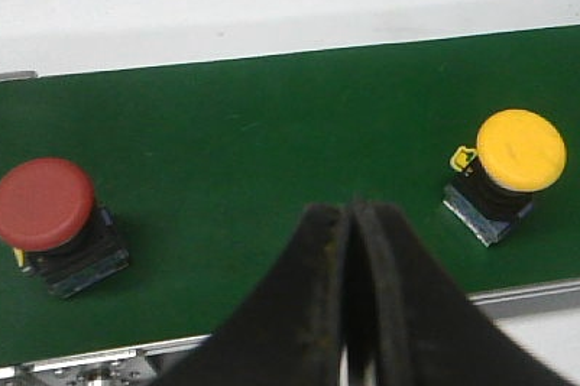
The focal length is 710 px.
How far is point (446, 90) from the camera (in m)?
0.396
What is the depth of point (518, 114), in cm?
32.4
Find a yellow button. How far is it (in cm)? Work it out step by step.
Position in the image: (519, 148)
Edge pixels: (488, 118), (553, 182)
Apparent span = sqrt((553 - 488)**2 + (182 - 118)**2) = 91 px
Actual span ~ 4.0 cm
Depth = focal length * actual span / apparent span = 710 * 4.0 / 91 = 31.2 cm
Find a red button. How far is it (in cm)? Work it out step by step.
Position in the image: (41, 203)
Edge pixels: (10, 172), (73, 236)
Apparent span = sqrt((73 - 10)**2 + (236 - 172)**2) = 90 px
Actual span ~ 3.8 cm
Depth = focal length * actual span / apparent span = 710 * 3.8 / 90 = 30.0 cm
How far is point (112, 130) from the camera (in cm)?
37.0
